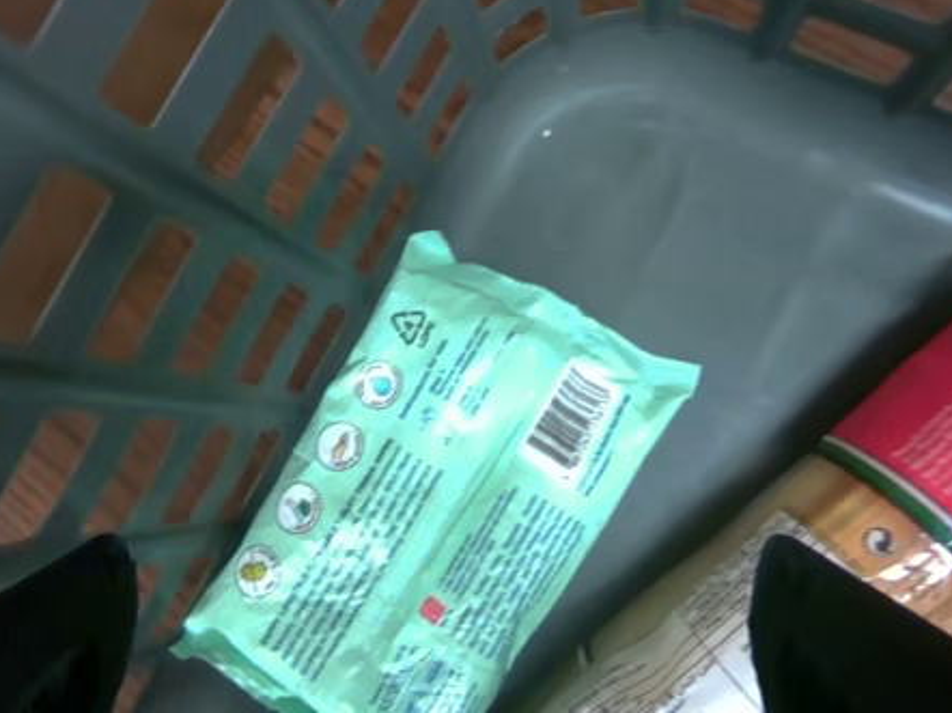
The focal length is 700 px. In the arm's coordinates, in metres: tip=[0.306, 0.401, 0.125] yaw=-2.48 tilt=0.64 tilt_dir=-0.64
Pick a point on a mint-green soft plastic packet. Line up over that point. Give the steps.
Mint-green soft plastic packet: at (496, 412)
Where the gripper would land: (494, 514)
Error right in the picture ≈ 0.000 m
Error up in the picture ≈ 0.025 m
Picture right, in the arm's axes = (cos(yaw), sin(yaw)) = (cos(-2.48), sin(-2.48)) = (-0.789, -0.614)
Picture up, in the arm's axes = (-sin(yaw), cos(yaw)) = (0.614, -0.789)
Move = error right * picture right + error up * picture up = 0.000 * (-0.789, -0.614) + 0.025 * (0.614, -0.789) = (0.015, -0.020) m
Goal = tip + move = (0.306, 0.401) + (0.015, -0.020) = (0.321, 0.381) m
Length of the move = sqrt(0.015^2 + (-0.020)^2) = 0.025 m
Already lined up (within 0.02 m)? 0.025 >= 0.02, so no
